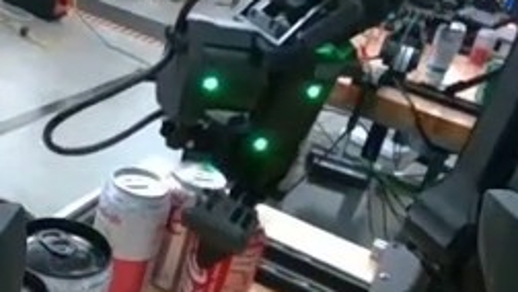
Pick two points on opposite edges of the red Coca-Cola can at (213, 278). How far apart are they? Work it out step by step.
True span ~ 7.0 cm
Endpoints: (179, 271), (251, 287)
Span in the image = sqrt((251 - 179)**2 + (287 - 271)**2) = 74 px
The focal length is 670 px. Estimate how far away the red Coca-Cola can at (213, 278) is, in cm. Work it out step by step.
Depth = focal length * true span / span in the image = 670 * 7.0 / 74 = 63.4 cm
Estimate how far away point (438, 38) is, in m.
1.791
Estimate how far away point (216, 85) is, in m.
0.473
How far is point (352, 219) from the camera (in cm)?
259.1
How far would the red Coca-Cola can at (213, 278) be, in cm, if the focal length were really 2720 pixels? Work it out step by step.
Depth = focal length * true span / span in the image = 2720 * 7.0 / 74 = 257.3 cm
